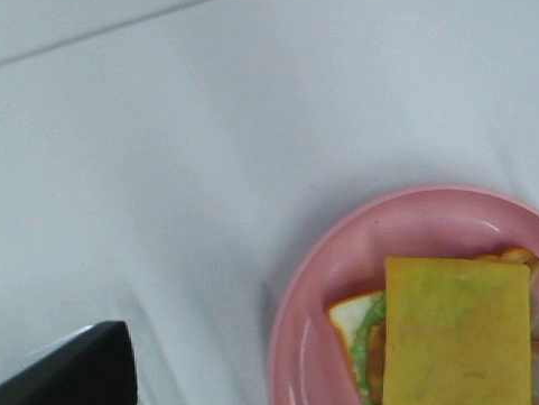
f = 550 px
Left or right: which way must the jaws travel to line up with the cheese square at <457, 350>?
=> right
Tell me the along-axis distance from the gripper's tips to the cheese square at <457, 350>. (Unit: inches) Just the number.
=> 5.8
